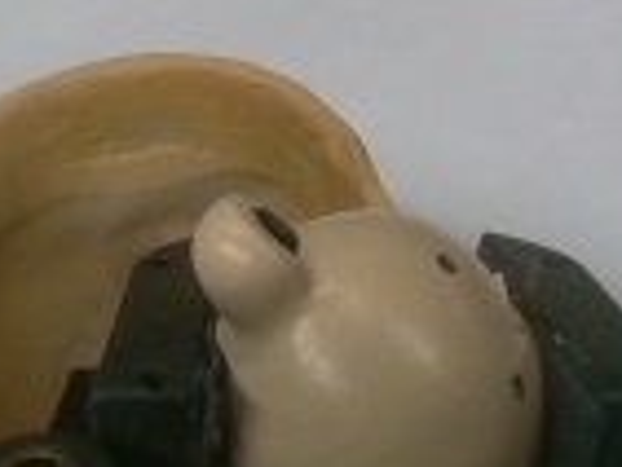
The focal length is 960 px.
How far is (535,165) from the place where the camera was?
20.3cm

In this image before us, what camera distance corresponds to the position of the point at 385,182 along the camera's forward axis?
0.205m

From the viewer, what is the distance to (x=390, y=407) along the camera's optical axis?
2.95 inches

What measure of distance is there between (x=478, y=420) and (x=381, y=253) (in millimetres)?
16

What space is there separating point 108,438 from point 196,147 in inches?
1.90

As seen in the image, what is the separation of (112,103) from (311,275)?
0.131 ft

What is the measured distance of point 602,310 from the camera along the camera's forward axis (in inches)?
3.45

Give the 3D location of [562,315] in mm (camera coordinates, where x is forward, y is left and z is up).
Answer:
(86, -22, -7)

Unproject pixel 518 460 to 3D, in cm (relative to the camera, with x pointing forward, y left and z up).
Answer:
(8.0, -1.7, -1.9)

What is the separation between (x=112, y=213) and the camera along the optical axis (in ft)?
0.394

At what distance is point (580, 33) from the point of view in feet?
0.725

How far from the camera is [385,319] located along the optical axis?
77 mm

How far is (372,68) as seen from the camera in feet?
0.733

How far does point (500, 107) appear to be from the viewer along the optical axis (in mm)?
212

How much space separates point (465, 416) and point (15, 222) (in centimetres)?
6.1

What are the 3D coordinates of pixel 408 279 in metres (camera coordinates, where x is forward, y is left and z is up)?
(0.079, -0.008, -0.004)

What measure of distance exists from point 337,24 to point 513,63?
0.142 ft
